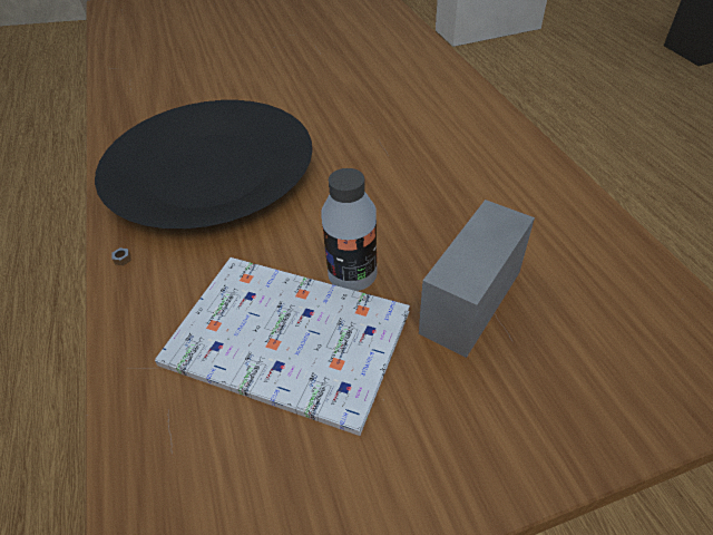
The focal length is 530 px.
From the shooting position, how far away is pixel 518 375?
0.440 meters

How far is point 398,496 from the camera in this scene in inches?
14.86

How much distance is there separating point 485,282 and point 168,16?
84.8cm

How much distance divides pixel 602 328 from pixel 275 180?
373 mm

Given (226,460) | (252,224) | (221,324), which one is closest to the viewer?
(226,460)

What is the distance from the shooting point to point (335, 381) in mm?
432

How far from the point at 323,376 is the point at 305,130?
34.1 cm

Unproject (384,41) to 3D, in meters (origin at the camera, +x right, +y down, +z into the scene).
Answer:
(0.046, -0.365, 0.865)

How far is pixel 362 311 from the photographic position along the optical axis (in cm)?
48.0

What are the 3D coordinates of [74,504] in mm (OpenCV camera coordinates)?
(-689, 577, 1302)

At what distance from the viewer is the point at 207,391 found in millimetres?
440

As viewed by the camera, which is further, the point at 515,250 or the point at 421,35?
the point at 421,35

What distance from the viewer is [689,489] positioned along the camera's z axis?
1.269 metres

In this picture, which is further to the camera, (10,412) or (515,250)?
(10,412)

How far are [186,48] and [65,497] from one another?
111.3 cm

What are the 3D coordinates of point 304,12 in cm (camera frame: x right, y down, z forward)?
(-9.3, -45.6, 95.6)

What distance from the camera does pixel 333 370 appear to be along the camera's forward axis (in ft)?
1.440

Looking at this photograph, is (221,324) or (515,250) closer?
(515,250)

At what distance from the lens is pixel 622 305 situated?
19.05 inches

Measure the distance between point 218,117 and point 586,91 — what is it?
90.06 inches

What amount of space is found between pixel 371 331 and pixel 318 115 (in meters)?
0.373

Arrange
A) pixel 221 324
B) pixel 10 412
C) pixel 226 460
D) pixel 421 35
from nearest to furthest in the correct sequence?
pixel 226 460, pixel 221 324, pixel 421 35, pixel 10 412

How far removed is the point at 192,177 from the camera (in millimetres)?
632
